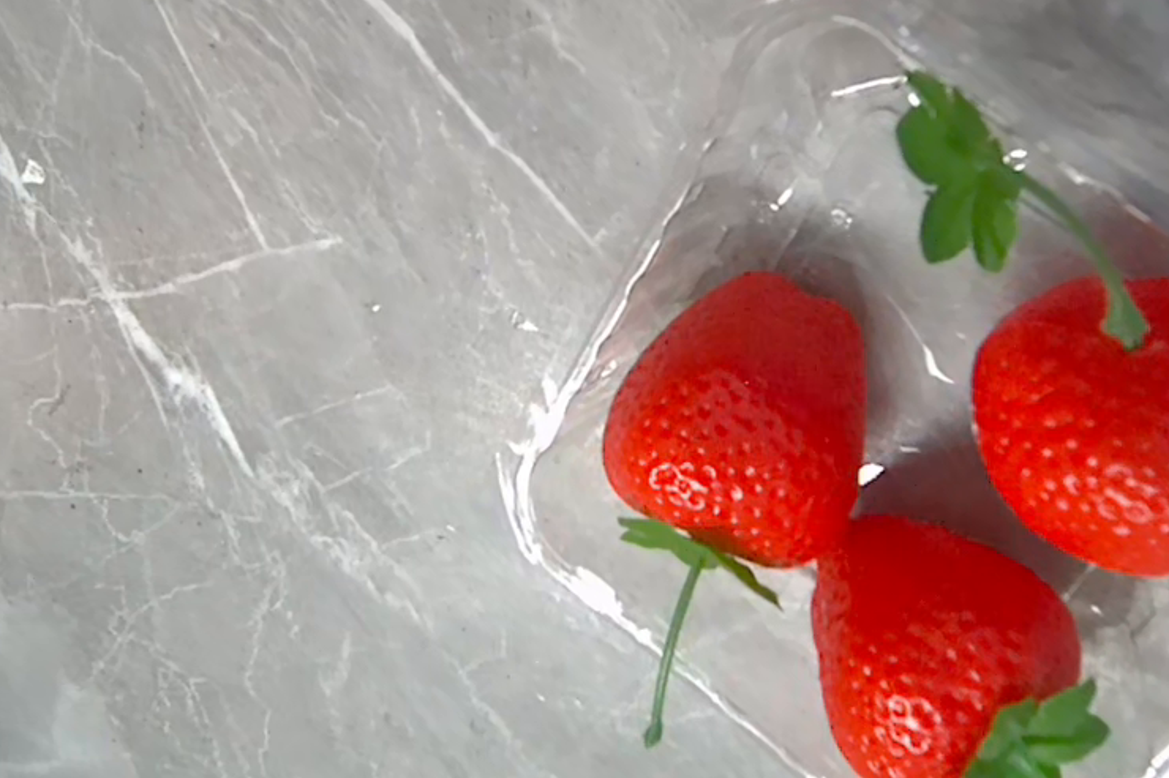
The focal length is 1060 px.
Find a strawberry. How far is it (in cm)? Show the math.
Position in the image: (736, 428)
Endpoints: (611, 406), (791, 566)
Size in the image = √((791 - 611)² + (566 - 406)²) = 241 px
True size ≈ 3.6 cm
Distance from the camera = focal length · true size / size in the image = 1060 · 3.6 / 241 = 15.8 cm
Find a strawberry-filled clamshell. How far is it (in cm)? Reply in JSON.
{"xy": [800, 199], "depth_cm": 17.7}
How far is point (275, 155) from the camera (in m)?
0.221
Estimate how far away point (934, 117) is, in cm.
13.7
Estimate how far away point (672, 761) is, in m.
0.215
